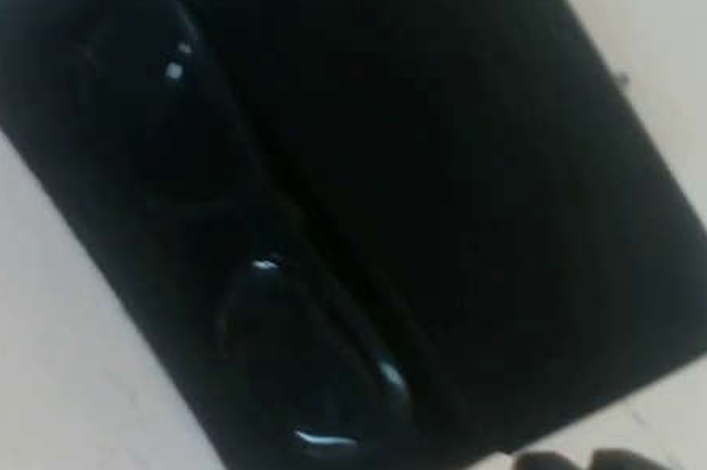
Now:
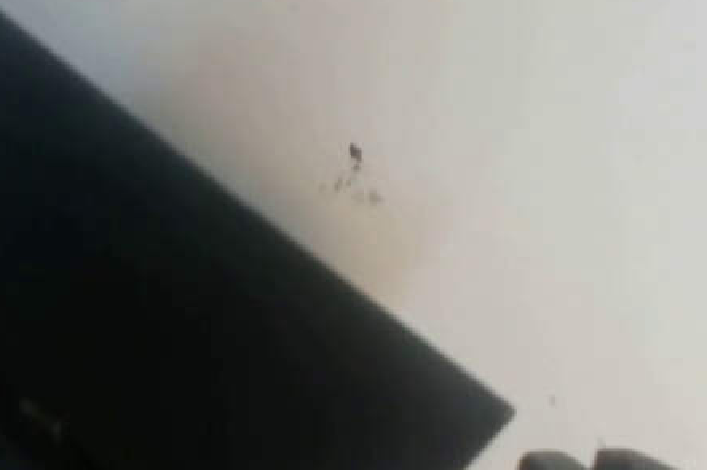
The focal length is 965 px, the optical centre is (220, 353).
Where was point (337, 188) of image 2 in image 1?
hidden
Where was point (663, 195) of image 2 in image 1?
out of view
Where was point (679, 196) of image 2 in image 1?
out of view
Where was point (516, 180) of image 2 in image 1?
out of view
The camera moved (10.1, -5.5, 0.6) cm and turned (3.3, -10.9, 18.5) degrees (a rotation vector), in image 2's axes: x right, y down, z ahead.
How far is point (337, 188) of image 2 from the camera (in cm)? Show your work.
Match in image 1: hidden, so can't triangulate
Estimated depth ≈ 26.4 cm
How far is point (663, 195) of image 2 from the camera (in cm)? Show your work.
Match in image 1: out of view, so can't triangulate
Estimated depth ≈ 24.9 cm
